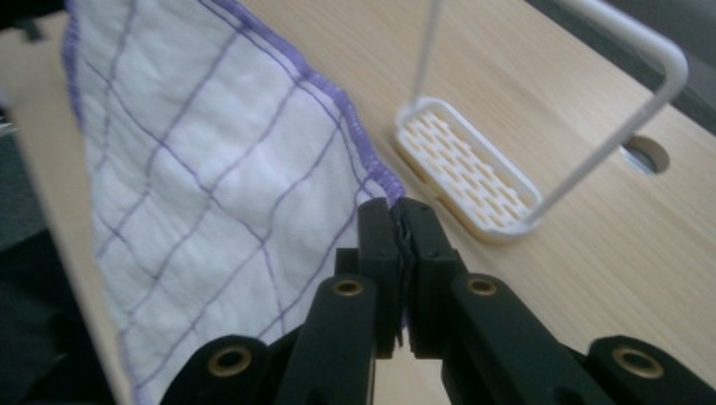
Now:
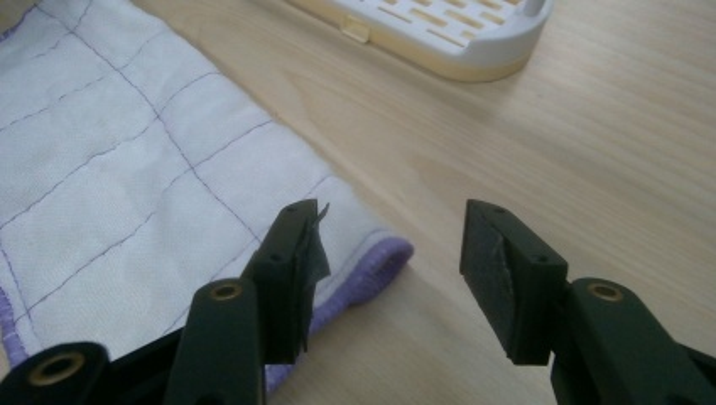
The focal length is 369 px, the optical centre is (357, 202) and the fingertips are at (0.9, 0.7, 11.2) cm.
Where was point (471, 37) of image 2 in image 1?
[494, 222]
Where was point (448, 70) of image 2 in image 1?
[477, 233]
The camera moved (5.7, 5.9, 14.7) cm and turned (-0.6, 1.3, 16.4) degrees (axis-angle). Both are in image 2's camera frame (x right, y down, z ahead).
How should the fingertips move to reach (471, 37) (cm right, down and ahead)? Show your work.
Same point in image 1: (494, 222)
Lens distortion: small
Corrected for the turn = (494, 222) rotated by (0.6, -1.3, -16.4) degrees = (484, 180)
Parallax in y = 180 - 37 = 143 px
Pixels from centre = 180 - 202 = -22 px
Depth = (focal length × move down - pixels from centre × move ahead) / parallax = (369 × 5.9 - (-22) × 14.7) / 143 = (2177.1 - (-323.4)) / 143 = 2500.5 / 143 = 17.5 cm
Right of the camera = (x - centre x) × depth / focal length = (471 - 357) × 17.5 / 369 = 5.4 cm
Down from the camera = (y - centre y) × depth / focal length = (37 - 202) × 17.5 / 369 = -7.8 cm
Offset = (right, down, depth) - fingertips = (5.4, -7.8, 17.5) - (0.9, 0.7, 11.2) = (4.5, -8.5, 6.3) cm
Is that point where the fingertips would close? no
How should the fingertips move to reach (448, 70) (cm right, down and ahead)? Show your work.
Same point in image 1: (477, 233)
Lens distortion: small
Corrected for the turn = (477, 233) rotated by (0.6, -1.3, -16.4) degrees = (471, 195)
Parallax in y = 195 - 70 = 125 px
Pixels from centre = 195 - 202 = -7 px
Depth = (focal length × move down - pixels from centre × move ahead) / parallax = (369 × 5.9 - (-7) × 14.7) / 125 = (2177.1 - (-102.9)) / 125 = 2280 / 125 = 18.2 cm
Right of the camera = (x - centre x) × depth / focal length = (448 - 357) × 18.2 / 369 = 4.5 cm
Down from the camera = (y - centre y) × depth / focal length = (70 - 202) × 18.2 / 369 = -6.5 cm
Offset = (right, down, depth) - fingertips = (4.5, -6.5, 18.2) - (0.9, 0.7, 11.2) = (3.6, -7.2, 7.0) cm
Is that point where the fingertips would close? no
